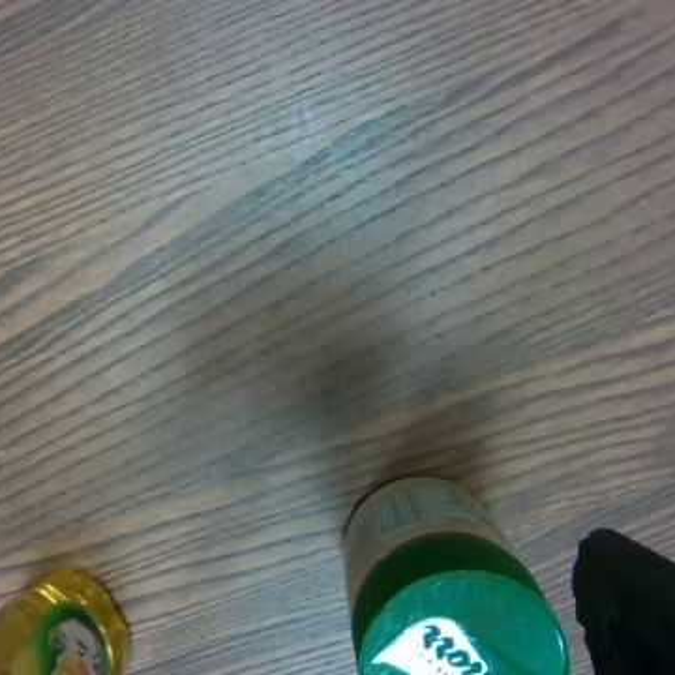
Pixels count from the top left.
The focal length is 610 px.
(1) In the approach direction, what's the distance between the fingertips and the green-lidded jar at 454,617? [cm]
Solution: About 5.8 cm
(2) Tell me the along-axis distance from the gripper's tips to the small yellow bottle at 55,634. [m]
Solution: About 0.093 m
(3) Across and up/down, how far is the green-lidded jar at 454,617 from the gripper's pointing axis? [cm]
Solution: Right 5.0 cm, down 8.1 cm
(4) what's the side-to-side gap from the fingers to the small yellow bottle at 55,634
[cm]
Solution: Left 9.0 cm
